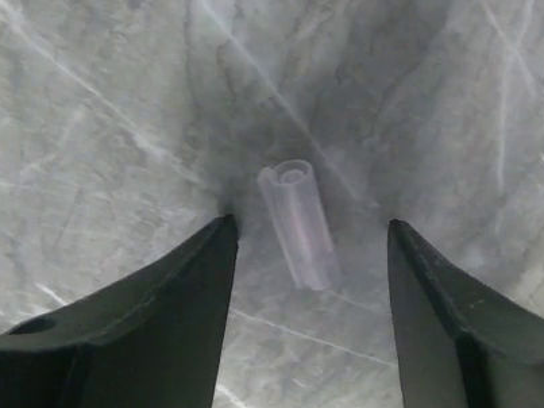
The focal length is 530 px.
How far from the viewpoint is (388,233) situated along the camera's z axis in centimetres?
15.4

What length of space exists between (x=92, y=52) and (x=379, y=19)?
66 millimetres

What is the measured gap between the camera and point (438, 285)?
0.092m

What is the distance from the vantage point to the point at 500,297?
87 mm

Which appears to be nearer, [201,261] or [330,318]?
[201,261]

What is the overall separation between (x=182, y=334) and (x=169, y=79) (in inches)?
2.37

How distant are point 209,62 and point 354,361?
0.401 ft

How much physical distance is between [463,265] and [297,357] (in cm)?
6.9

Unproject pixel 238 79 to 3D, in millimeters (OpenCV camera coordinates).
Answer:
(-8, -30, 126)

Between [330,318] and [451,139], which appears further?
[330,318]

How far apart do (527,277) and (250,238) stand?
0.089 m

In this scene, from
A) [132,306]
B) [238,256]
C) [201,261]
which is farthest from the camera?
[238,256]

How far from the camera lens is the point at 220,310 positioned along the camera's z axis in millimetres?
130

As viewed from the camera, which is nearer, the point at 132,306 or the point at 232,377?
the point at 132,306

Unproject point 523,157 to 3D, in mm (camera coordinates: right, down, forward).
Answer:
(68, -12, 135)

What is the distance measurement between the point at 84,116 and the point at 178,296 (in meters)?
0.061

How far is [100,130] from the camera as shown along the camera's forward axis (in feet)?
0.448

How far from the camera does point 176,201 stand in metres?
0.150

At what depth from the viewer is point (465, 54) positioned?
11.9 centimetres

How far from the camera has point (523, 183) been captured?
141 millimetres

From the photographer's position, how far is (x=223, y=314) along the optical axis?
5.12 inches

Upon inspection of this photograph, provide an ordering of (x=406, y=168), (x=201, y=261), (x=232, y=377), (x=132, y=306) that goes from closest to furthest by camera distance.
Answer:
(x=132, y=306) < (x=201, y=261) < (x=406, y=168) < (x=232, y=377)

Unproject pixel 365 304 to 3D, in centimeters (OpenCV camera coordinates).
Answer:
(3.1, 3.3, 17.4)
